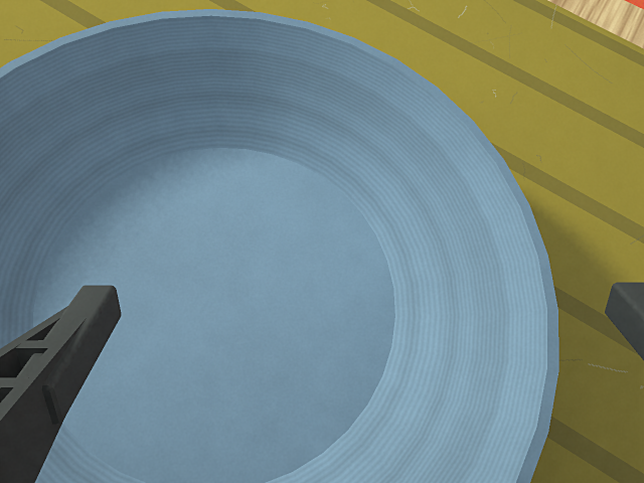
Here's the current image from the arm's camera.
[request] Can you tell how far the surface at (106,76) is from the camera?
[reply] 172 millimeters.
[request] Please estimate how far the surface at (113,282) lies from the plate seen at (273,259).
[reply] 47 millimeters.
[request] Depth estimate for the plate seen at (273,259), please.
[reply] 167 millimeters.
